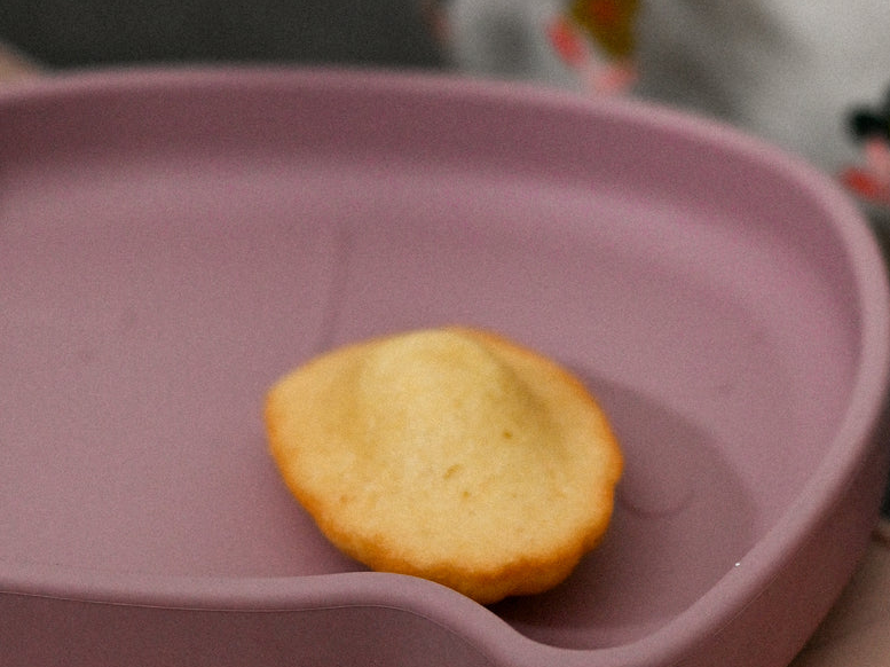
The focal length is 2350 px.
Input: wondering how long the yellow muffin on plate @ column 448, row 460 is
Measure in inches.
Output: about 2.3 inches
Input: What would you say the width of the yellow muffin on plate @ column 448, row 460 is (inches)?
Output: about 1.6 inches
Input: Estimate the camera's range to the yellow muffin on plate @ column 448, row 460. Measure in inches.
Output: about 15.0 inches
